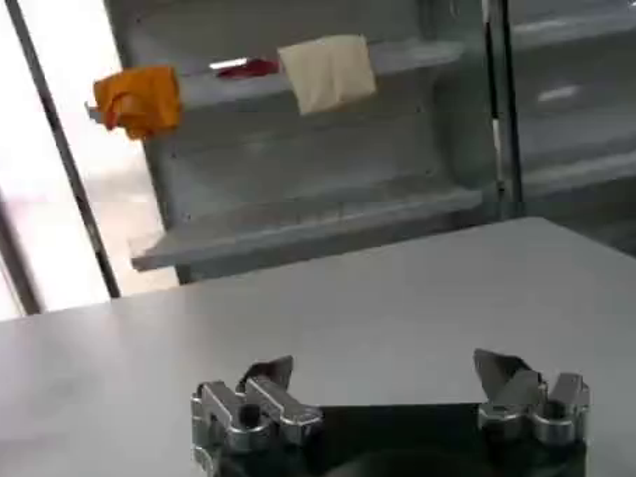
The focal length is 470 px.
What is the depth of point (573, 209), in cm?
159.1
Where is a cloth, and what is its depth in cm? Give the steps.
Pixel: (328, 66)
Endpoints: (292, 82), (368, 63)
Span in the image = √((368 − 292)² + (82 − 63)²) = 78 px
Physical span ≈ 18.6 cm
Depth = focal length × physical span / span in the image = 470 × 18.6 / 78 = 112.1 cm
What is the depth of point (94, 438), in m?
0.33
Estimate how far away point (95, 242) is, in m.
1.05
